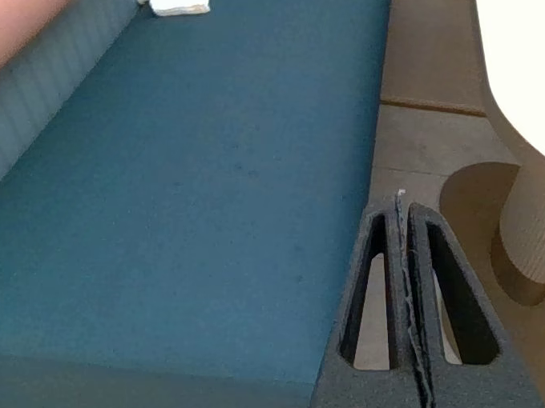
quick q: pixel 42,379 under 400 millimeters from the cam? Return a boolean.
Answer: false
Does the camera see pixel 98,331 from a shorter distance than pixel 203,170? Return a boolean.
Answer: true
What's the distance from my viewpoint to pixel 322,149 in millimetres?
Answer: 831 millimeters
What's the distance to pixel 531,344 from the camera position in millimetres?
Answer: 1024 millimeters
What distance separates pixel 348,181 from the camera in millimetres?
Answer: 781 millimeters
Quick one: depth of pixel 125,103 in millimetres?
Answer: 935 millimeters
